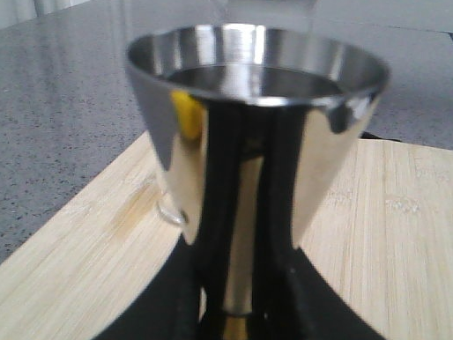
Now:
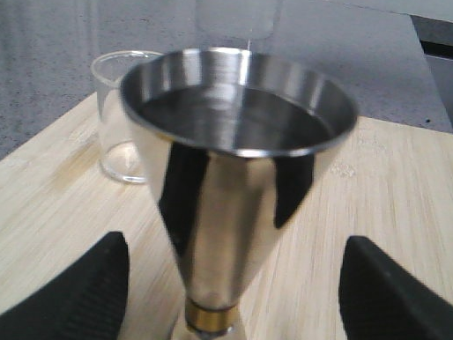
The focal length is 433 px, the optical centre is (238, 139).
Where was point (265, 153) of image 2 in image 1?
moved
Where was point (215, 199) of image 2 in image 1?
moved
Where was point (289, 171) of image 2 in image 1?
moved
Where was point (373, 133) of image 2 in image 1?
[431, 162]
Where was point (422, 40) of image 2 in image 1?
out of view
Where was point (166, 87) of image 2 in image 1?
moved
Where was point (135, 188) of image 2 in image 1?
hidden
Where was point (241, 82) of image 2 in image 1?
moved
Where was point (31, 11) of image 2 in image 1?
[76, 53]
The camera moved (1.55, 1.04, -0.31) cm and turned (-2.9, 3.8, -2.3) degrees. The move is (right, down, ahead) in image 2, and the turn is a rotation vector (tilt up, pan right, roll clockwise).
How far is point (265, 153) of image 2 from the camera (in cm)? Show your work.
Same point in image 1: it moved, so can't triangulate
Depth by eye ≈ 6.9 cm
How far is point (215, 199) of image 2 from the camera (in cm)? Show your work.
Same point in image 1: it moved, so can't triangulate
Depth by eye ≈ 7.5 cm
